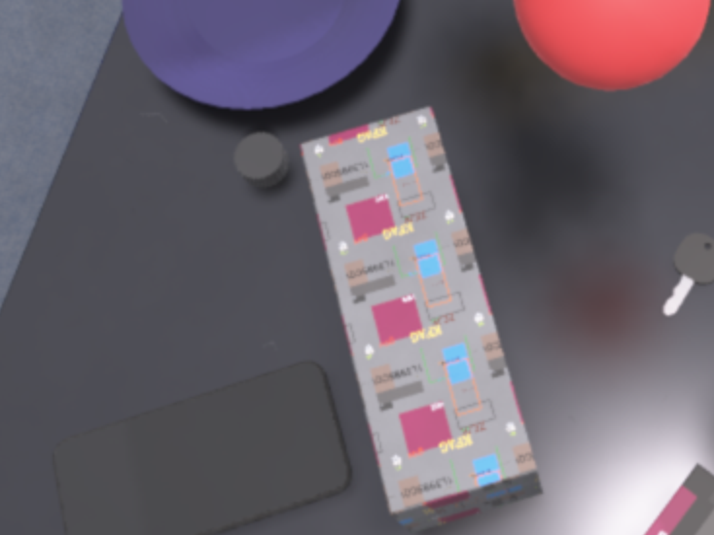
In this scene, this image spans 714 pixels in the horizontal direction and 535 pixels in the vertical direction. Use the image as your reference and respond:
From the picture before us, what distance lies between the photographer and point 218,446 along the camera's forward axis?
0.689m

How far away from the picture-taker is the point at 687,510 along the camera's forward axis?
22.16 inches

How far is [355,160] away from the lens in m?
0.654

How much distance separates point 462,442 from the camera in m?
0.599

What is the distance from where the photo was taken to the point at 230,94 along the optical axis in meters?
0.745

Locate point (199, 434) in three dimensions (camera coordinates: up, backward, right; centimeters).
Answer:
(-8.8, -69.3, -8.2)

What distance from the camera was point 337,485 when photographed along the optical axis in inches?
26.44

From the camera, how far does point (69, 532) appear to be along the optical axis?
69.0 centimetres

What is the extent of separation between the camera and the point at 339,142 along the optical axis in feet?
2.159

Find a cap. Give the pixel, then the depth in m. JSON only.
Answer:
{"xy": [261, 160], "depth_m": 0.730}

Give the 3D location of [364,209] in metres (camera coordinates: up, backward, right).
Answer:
(0.029, -0.644, 0.004)

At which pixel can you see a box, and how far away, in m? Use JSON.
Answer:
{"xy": [419, 323], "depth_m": 0.621}
